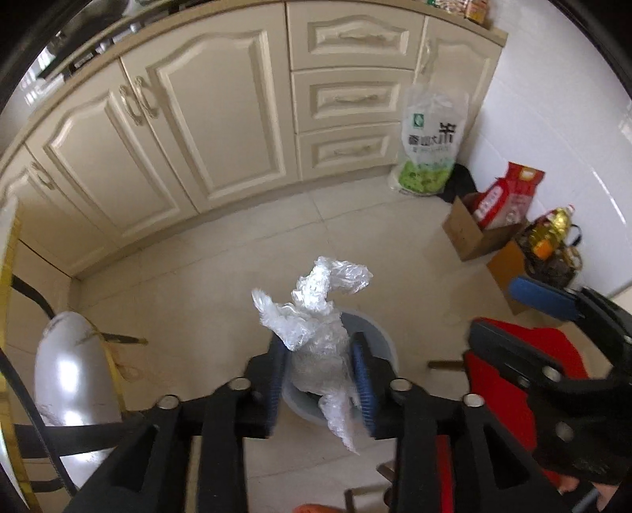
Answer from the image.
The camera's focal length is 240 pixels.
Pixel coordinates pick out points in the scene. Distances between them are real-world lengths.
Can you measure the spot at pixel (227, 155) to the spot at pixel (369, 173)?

58 centimeters

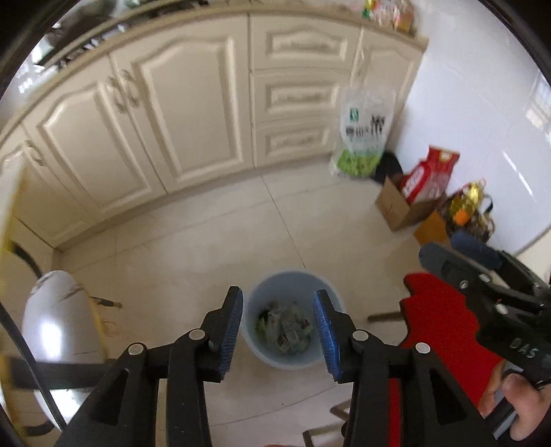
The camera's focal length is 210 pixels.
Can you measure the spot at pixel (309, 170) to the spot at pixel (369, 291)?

65 centimeters

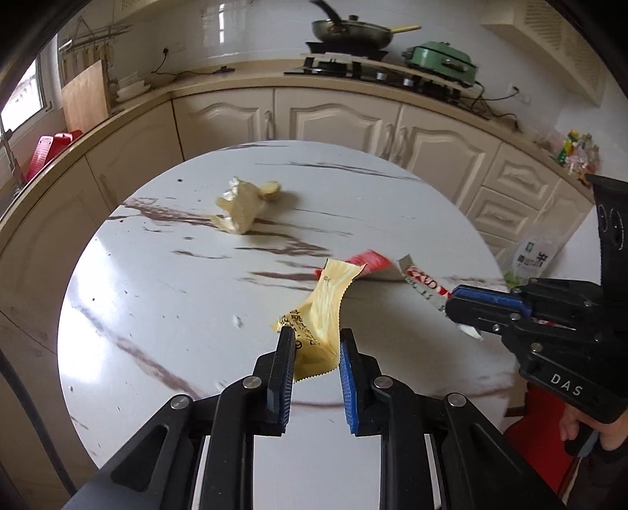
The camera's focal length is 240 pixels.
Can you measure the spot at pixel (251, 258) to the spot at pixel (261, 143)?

29 centimeters

